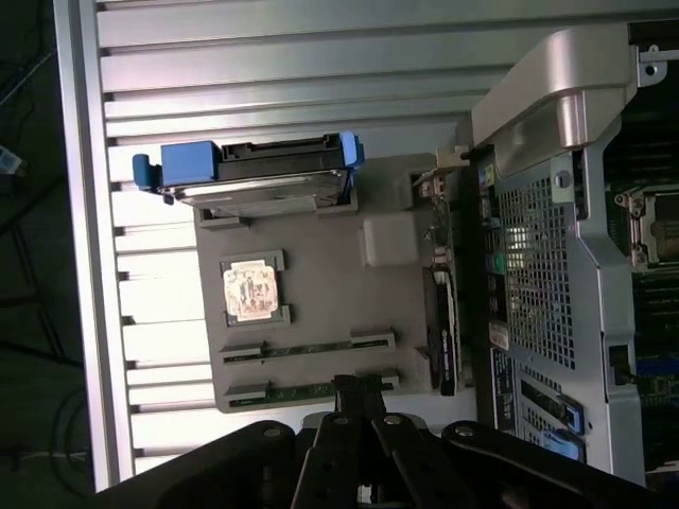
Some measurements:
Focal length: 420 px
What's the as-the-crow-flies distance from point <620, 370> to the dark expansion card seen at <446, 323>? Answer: 4.3 inches
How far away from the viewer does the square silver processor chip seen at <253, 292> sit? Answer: 13.6 inches
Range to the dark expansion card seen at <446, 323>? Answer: 11.5 inches
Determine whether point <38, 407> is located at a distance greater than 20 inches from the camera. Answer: yes
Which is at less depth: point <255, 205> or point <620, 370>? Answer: point <620, 370>
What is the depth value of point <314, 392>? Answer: 13.9 inches
